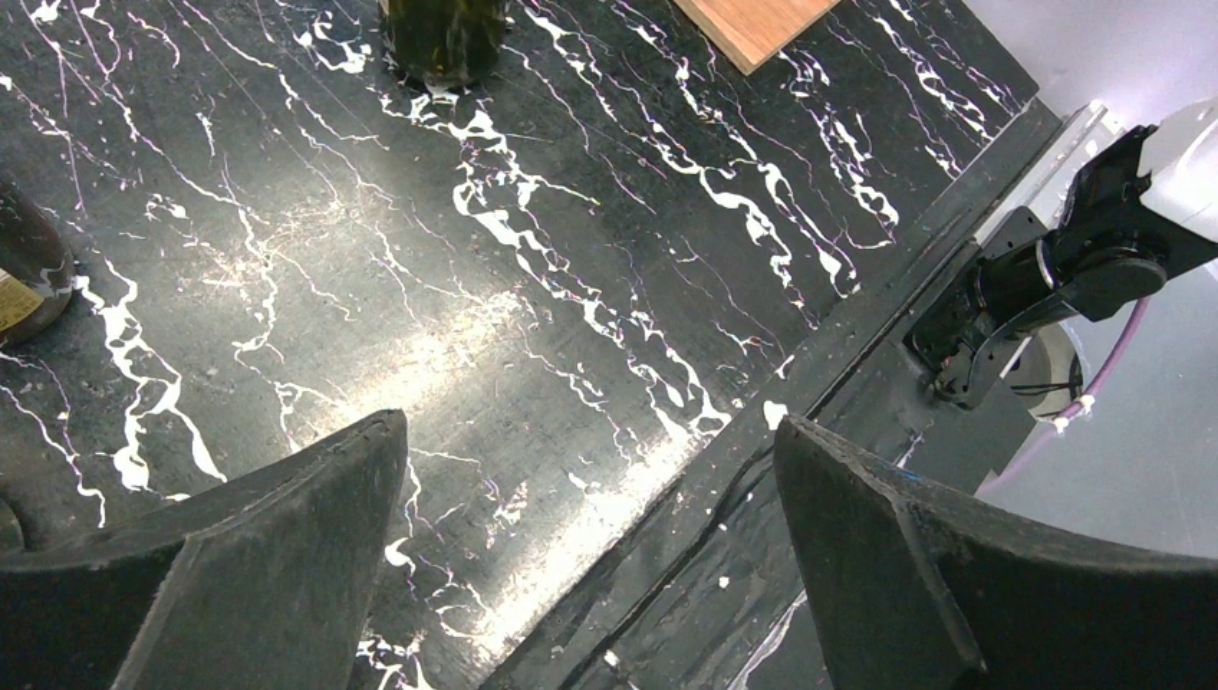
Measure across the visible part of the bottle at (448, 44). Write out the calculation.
True size ≈ 6.9 cm
Endpoints: (385, 44), (501, 44)
Size in the image = 501 - 385 = 116 px
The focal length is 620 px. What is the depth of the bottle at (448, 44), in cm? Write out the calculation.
Depth = focal length * true size / size in the image = 620 * 6.9 / 116 = 36.9 cm
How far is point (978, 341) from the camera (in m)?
0.450
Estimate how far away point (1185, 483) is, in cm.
49.4
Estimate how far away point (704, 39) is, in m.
0.470
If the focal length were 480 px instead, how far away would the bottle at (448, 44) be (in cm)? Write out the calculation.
Depth = focal length * true size / size in the image = 480 * 6.9 / 116 = 28.6 cm
